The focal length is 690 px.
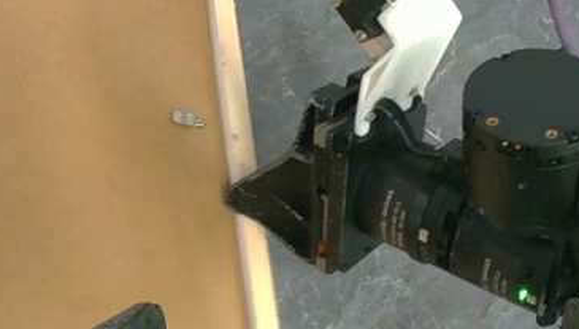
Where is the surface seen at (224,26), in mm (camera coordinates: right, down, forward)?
(-40, -88, 463)

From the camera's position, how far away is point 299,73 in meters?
0.504

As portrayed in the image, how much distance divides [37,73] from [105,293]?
12.3 cm

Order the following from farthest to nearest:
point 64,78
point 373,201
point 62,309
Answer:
1. point 64,78
2. point 62,309
3. point 373,201

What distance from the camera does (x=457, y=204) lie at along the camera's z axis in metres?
0.312

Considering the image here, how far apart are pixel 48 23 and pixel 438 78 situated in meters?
0.321

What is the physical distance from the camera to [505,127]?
0.249 metres

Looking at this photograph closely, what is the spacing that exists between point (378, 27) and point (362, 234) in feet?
0.353

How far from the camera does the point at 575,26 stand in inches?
29.10

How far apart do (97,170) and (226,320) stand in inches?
4.50

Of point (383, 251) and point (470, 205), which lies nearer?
point (470, 205)

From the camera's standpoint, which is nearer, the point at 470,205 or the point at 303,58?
the point at 470,205

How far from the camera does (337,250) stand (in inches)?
13.89

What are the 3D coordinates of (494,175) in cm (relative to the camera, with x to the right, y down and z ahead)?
(8.0, 0.4, 26.1)

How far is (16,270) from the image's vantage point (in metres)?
0.359

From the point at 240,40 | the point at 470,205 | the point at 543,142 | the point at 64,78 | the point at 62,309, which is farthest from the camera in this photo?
the point at 240,40

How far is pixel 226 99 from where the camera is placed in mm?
452

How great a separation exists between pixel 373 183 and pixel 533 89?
0.100 m

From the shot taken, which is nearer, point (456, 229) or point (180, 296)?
point (456, 229)

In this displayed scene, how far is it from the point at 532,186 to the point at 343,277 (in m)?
0.246

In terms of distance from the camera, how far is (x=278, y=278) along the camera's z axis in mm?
455

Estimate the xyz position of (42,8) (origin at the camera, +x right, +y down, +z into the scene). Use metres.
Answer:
(-0.134, -0.084, 0.403)

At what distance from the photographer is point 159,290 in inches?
15.68
